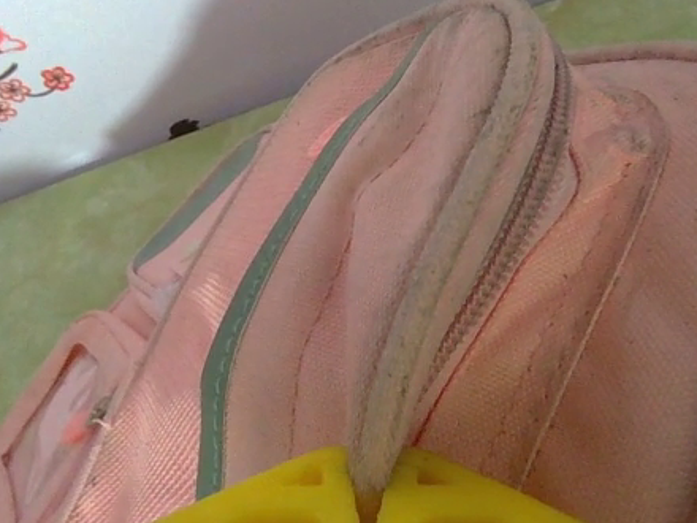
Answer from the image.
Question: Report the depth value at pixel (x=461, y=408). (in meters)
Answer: about 0.095 meters

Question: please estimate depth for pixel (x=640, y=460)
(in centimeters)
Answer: about 9.4 centimeters

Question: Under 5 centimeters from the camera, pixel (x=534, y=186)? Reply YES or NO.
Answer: NO

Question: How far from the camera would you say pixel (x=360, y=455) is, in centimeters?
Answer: about 8.0 centimeters

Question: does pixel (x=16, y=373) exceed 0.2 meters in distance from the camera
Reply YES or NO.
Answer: YES

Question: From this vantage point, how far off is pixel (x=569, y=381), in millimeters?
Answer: about 105 millimeters

